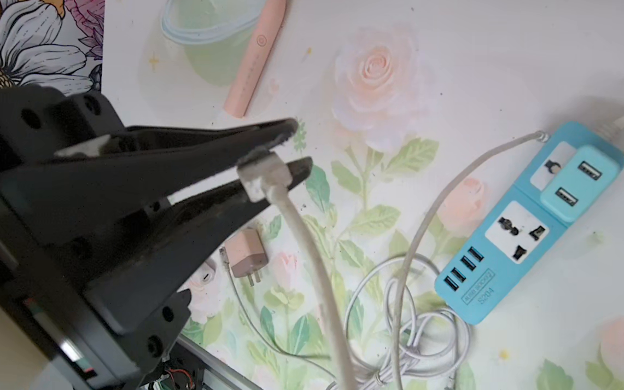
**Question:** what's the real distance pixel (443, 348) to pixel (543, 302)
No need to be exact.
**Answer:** 10 centimeters or so.

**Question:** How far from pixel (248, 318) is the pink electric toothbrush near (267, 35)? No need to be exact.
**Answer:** roughly 33 centimeters

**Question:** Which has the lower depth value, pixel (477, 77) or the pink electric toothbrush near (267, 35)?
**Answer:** Pixel (477, 77) is closest.

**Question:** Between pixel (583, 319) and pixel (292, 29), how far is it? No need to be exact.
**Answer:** roughly 40 centimeters

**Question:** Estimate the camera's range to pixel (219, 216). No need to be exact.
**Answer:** The camera is 13 centimeters from pixel (219, 216).

